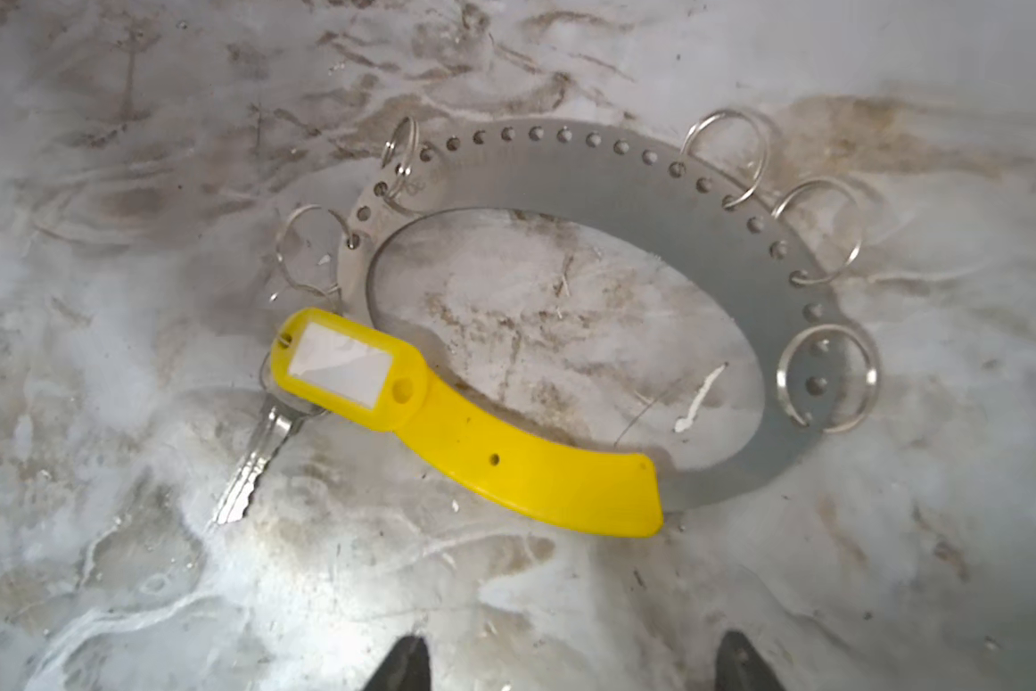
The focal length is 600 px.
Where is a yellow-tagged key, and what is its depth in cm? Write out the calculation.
Pixel: (349, 367)
Endpoints: (276, 339), (661, 521)
Span in pixels = √((661 - 276)² + (521 - 339)²) = 426 px
True span ≈ 11.1 cm
Depth = focal length × true span / span in pixels = 600 × 11.1 / 426 = 15.6 cm
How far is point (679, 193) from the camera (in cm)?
15.5
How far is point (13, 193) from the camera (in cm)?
20.1
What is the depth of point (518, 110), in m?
0.17
